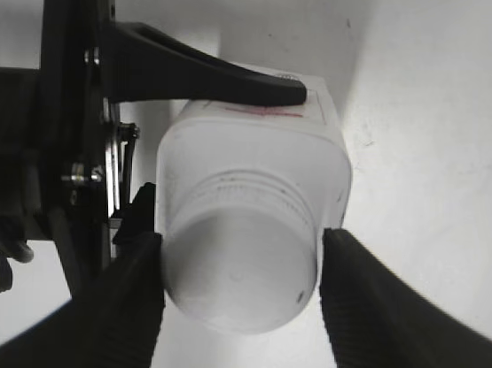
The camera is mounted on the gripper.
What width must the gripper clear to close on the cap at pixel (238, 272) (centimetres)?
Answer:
3.8
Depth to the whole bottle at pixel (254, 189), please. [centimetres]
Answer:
10.9
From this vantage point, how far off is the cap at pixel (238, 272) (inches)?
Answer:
4.2
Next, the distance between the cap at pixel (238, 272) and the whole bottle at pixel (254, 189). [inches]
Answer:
0.8
